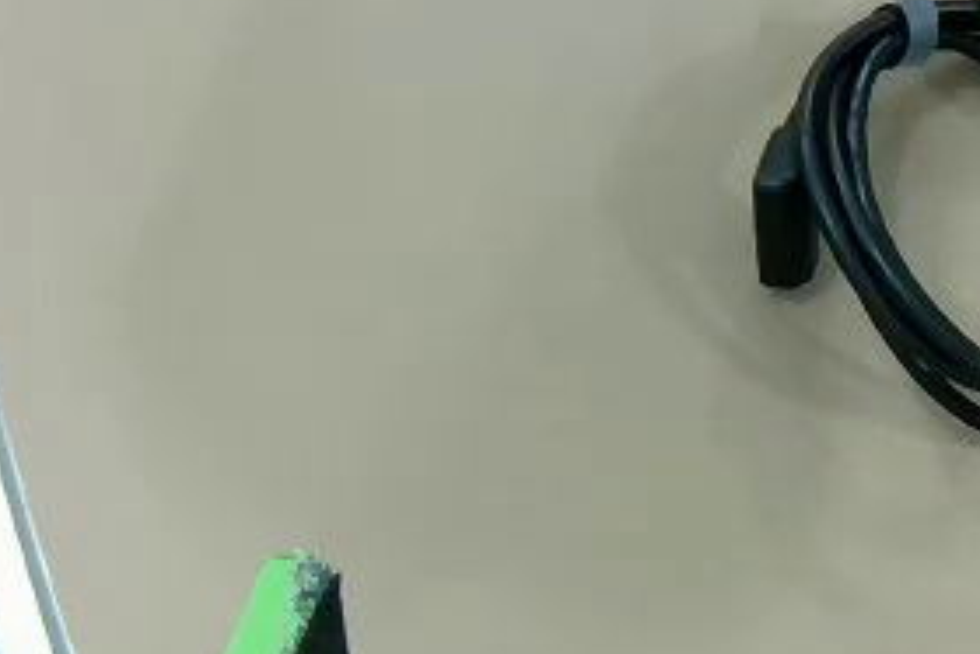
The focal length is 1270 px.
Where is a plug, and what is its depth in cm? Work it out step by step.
Position in the image: (775, 197)
Opposite edges: (785, 124), (785, 288)
Apparent span = 288 − 124 = 164 px
Actual span ≈ 4.7 cm
Depth = focal length × actual span ÷ apparent span = 1270 × 4.7 ÷ 164 = 36.4 cm
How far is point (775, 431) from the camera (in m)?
0.358
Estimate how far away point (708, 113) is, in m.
0.390
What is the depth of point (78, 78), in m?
0.370
